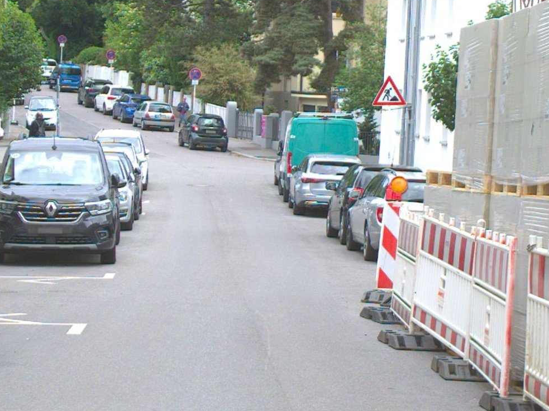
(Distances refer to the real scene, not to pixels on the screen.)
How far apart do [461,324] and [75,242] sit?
1207 centimetres

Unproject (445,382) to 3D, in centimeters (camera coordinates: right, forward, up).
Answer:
(124, 1390, -128)

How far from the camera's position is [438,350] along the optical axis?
16050 millimetres

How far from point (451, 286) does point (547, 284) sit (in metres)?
3.90

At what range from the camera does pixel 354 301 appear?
21469 millimetres

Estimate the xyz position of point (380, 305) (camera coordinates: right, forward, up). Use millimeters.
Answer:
(1140, 20741, -1081)

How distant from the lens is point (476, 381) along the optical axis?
1388cm

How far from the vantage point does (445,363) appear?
15.2 meters

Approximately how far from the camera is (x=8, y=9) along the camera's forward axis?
51756 millimetres

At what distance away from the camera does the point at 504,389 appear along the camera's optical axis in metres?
13.6

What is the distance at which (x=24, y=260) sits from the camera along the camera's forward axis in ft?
90.1

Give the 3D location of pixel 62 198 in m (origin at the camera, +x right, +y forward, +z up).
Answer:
(-2.93, 26.37, 0.10)

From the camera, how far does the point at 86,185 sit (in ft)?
88.4

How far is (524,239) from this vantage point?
13904 mm

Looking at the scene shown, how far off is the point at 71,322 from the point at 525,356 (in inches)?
270

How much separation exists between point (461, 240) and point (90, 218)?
1163 centimetres

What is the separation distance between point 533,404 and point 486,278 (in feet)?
7.80
